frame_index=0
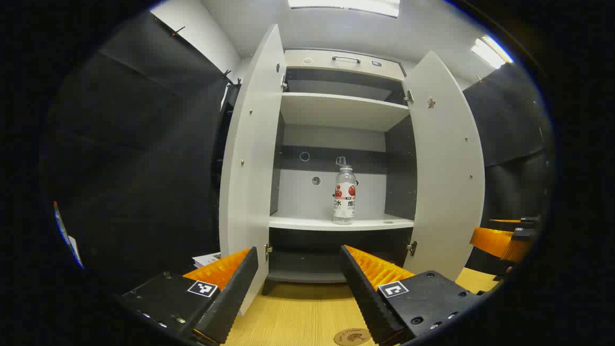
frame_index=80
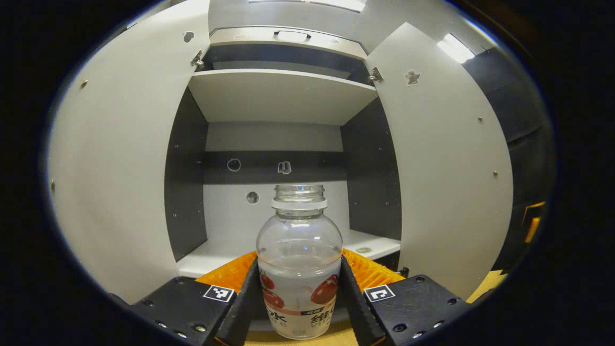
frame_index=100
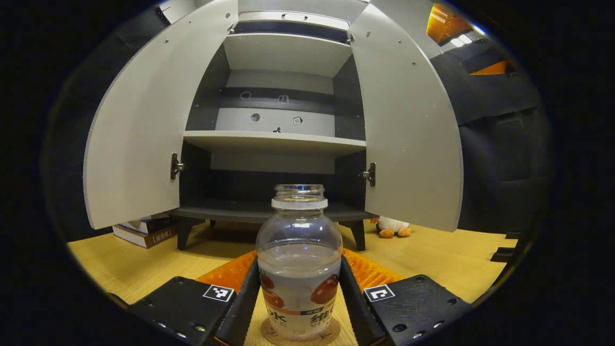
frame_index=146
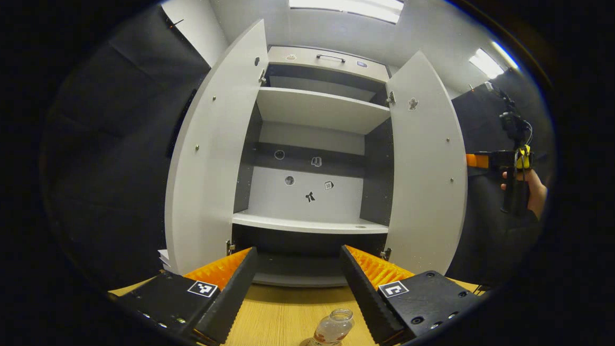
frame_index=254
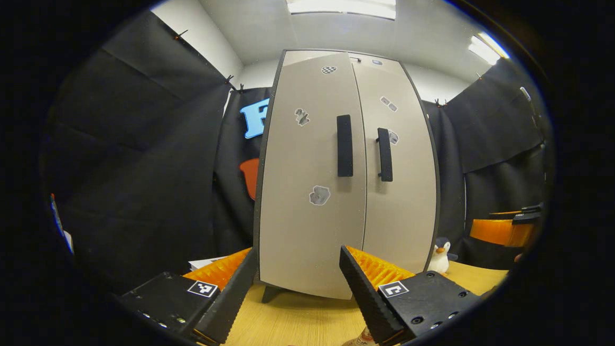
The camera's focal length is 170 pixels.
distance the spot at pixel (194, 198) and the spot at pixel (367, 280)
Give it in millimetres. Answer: Around 861 millimeters.
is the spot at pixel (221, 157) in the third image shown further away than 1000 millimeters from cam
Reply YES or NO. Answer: NO.
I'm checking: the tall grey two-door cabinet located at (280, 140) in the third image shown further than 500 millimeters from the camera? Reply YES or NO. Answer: NO.
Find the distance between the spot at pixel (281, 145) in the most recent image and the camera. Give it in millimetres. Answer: Around 404 millimeters.
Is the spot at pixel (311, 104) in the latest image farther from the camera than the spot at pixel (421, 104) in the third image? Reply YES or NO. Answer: YES.
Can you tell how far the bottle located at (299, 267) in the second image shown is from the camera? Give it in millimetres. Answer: Around 90 millimeters.
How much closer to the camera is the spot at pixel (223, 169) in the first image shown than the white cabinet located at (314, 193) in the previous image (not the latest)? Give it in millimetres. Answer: 494 millimeters.
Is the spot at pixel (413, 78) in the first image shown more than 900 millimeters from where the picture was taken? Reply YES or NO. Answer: NO.
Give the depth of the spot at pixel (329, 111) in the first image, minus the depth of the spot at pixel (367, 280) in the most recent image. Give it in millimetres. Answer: 493 millimeters.
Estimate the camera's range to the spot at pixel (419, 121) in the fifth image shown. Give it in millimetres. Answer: Around 408 millimeters.
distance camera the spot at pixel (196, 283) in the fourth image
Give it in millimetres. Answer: Around 60 millimeters.
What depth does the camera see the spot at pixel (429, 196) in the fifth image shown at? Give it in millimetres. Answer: Around 369 millimeters.
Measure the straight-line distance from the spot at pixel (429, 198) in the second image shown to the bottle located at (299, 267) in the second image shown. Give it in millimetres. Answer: Around 283 millimeters.
